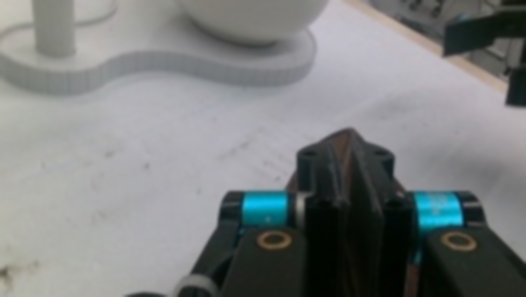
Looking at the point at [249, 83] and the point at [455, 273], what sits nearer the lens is the point at [455, 273].
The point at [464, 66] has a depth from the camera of 49.8 cm.
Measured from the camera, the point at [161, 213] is 19.6 cm away.
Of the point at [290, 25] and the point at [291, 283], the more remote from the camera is the point at [290, 25].
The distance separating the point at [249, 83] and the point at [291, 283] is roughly 25.6 cm.
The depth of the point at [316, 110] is 31.0 cm.
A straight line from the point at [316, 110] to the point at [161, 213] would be 15.6 cm long.
